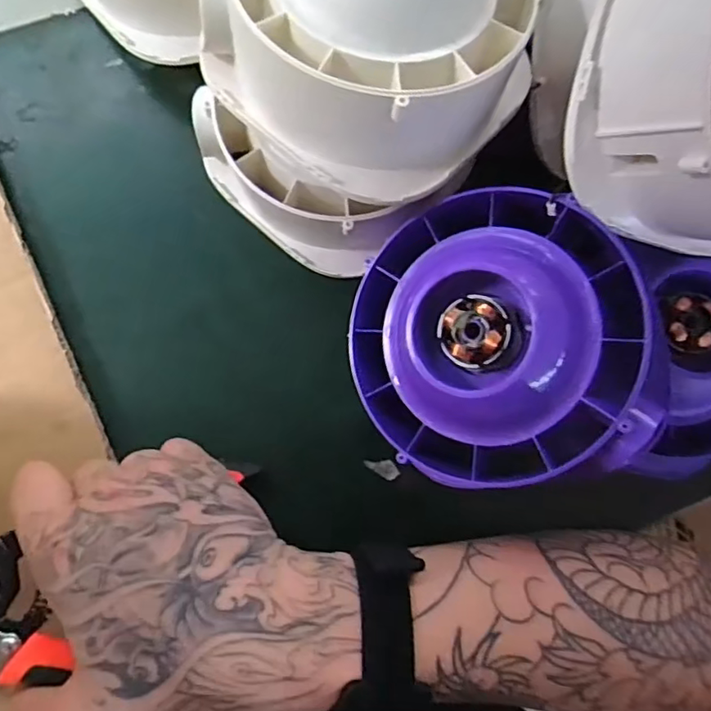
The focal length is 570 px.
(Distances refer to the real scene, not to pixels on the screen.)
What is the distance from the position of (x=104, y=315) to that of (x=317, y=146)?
157mm

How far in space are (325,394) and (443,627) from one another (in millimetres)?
150

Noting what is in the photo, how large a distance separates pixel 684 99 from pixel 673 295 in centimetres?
10.4

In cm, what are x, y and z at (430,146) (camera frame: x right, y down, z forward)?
(3.3, -9.3, 25.4)

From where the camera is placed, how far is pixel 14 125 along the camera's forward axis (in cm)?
33.4

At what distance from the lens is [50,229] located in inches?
12.92

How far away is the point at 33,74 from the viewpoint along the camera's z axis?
338mm

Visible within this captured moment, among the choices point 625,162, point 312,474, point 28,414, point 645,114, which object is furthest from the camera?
point 312,474

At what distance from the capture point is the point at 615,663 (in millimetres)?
248

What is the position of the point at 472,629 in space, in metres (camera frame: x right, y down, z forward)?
(0.048, 0.112, 0.235)

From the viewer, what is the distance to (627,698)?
0.834 ft

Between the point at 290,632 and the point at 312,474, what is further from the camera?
the point at 312,474

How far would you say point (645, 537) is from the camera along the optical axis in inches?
11.68

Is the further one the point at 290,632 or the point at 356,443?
the point at 356,443

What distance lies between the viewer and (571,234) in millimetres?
290

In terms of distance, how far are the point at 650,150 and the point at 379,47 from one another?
109 millimetres

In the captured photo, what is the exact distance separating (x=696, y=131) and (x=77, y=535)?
0.875 ft

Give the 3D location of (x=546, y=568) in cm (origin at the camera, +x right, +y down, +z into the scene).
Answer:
(8.5, 9.5, 25.7)

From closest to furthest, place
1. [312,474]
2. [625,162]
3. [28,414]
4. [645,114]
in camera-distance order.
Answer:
[645,114]
[625,162]
[28,414]
[312,474]

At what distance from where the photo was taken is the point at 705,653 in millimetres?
256

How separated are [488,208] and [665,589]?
0.631ft

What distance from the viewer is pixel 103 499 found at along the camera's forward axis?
9.21 inches

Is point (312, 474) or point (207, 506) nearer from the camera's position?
point (207, 506)
